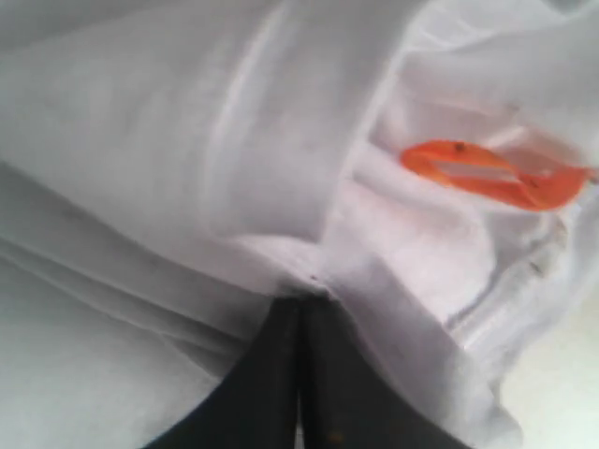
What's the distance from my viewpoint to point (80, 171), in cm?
About 9.7 centimetres from the camera.
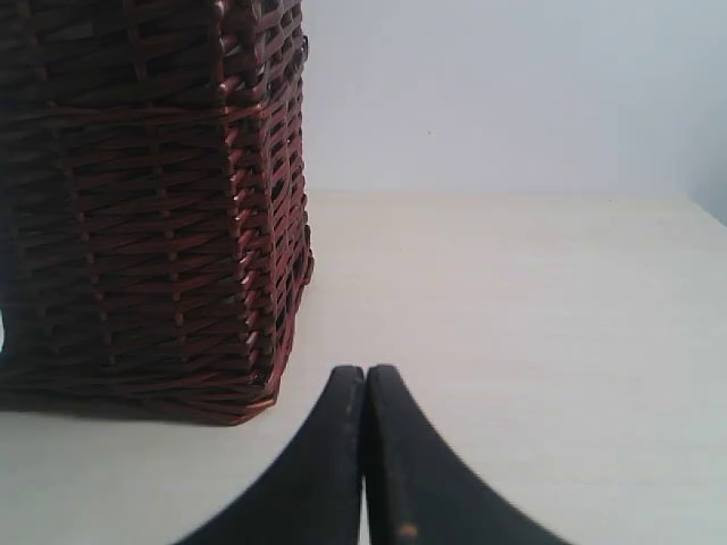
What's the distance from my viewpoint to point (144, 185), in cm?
About 29.2 centimetres from the camera.
